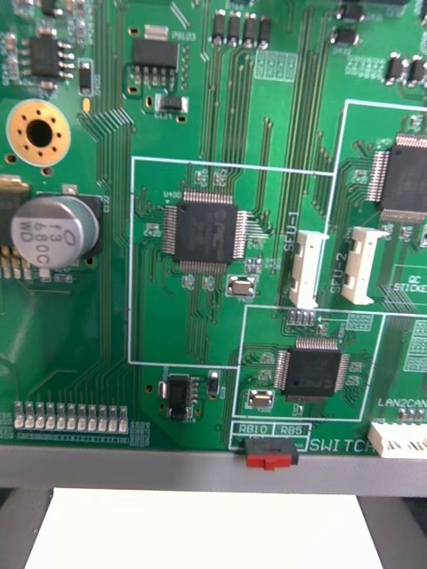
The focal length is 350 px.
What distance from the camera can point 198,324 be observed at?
0.06m

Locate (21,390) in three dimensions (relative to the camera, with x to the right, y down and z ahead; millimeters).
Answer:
(-35, 20, 65)

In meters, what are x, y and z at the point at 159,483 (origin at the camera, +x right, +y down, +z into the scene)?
(-0.010, 0.042, 0.073)

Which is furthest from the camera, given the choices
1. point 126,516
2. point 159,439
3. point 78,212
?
point 126,516

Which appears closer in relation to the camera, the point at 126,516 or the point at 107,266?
the point at 107,266

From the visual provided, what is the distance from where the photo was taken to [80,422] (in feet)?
0.22

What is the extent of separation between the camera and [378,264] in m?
0.06

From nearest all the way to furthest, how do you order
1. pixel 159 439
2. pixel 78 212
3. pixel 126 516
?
pixel 78 212 < pixel 159 439 < pixel 126 516

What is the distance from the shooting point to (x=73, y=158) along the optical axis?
5.4 cm

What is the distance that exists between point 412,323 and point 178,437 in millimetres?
50

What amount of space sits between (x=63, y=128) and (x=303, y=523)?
1.015 feet

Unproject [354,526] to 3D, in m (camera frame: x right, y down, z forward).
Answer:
(0.111, 0.184, 0.264)

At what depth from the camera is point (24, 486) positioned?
0.07 meters

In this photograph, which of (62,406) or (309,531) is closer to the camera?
(62,406)

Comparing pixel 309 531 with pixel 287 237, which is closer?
pixel 287 237

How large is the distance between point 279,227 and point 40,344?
0.154ft

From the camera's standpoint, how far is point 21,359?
63 millimetres

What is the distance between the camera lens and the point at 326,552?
26.3 cm

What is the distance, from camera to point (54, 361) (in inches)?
2.50

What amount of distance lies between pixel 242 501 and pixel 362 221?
266 mm

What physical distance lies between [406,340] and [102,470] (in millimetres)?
66

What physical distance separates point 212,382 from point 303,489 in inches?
1.38

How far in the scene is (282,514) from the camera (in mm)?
263
